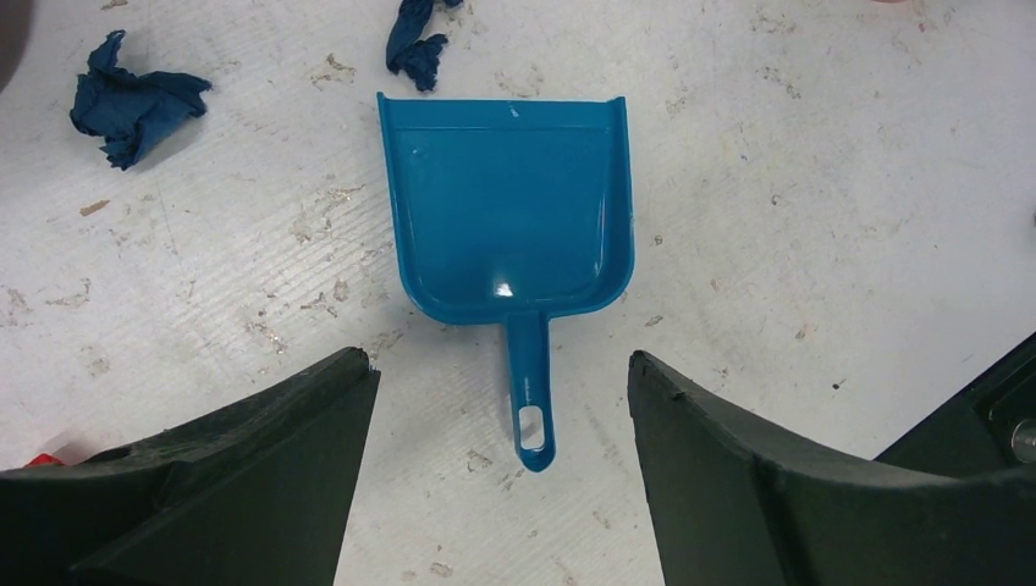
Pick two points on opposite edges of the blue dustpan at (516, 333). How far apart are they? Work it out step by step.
Real span ≈ 18.2 cm
Opposite edges: (502, 100), (524, 466)
Span in pixels = √((524 − 502)² + (466 − 100)²) = 367 px
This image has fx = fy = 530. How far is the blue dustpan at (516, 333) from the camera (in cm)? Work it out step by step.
Distance from the camera = focal length × real span ÷ span in pixels = 530 × 18.2 ÷ 367 = 26.3 cm
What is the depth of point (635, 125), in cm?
28.7
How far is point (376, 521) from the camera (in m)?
0.268
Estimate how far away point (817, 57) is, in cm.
30.9
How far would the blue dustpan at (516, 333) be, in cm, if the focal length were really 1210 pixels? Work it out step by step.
Distance from the camera = focal length × real span ÷ span in pixels = 1210 × 18.2 ÷ 367 = 60.0 cm
